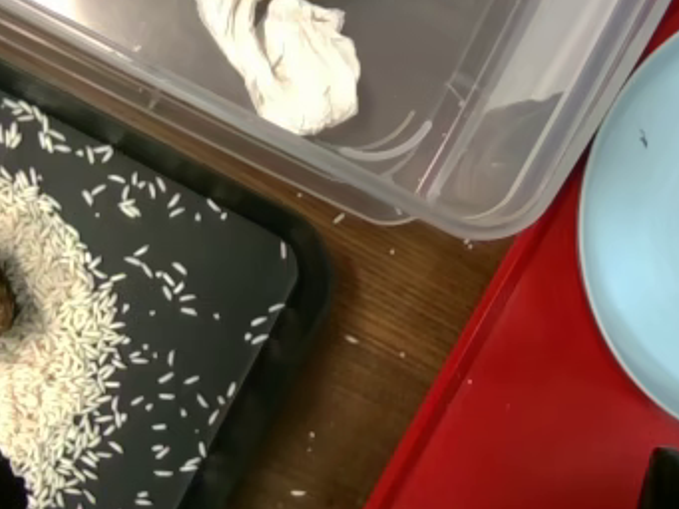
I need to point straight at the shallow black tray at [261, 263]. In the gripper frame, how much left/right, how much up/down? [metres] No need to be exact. It's 0.03 m to the left and 0.05 m down in the gripper's frame.
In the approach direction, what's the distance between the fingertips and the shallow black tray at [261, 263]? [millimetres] Estimated 160 mm.
